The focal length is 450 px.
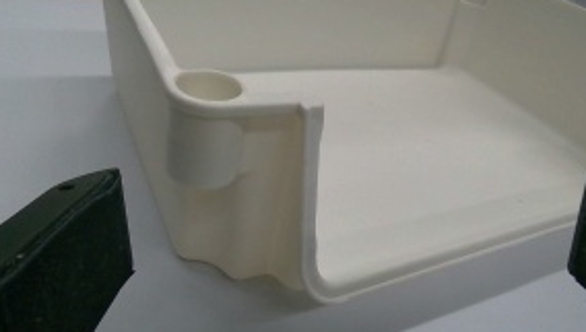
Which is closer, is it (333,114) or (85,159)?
(85,159)

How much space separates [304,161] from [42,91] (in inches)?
8.22

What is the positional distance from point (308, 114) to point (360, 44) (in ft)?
0.813

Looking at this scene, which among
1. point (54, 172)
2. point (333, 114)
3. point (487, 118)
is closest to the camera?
point (54, 172)

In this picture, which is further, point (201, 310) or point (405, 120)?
point (405, 120)

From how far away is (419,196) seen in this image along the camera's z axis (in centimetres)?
23.0

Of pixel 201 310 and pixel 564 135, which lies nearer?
pixel 201 310

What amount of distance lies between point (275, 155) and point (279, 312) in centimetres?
7.2

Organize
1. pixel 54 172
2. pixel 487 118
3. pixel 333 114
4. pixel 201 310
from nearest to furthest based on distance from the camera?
pixel 201 310, pixel 54 172, pixel 333 114, pixel 487 118

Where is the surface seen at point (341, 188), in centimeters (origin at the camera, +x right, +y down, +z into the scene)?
(2.5, 1.2, 22.6)

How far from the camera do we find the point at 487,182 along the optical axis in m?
0.249

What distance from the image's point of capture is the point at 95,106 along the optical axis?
253 millimetres

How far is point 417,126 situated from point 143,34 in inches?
8.09

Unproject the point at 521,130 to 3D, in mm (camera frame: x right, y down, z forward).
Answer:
(158, -24, 306)

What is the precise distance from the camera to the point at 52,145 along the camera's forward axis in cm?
22.0

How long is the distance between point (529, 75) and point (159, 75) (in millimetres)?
303

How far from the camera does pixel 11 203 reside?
0.186 meters

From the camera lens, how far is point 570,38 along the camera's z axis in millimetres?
299

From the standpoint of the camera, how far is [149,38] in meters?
0.123

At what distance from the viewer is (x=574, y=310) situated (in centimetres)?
18.3

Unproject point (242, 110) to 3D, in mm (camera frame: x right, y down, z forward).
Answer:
(-12, -13, 104)

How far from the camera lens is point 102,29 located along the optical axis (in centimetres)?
33.5

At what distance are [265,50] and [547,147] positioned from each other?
0.658 ft
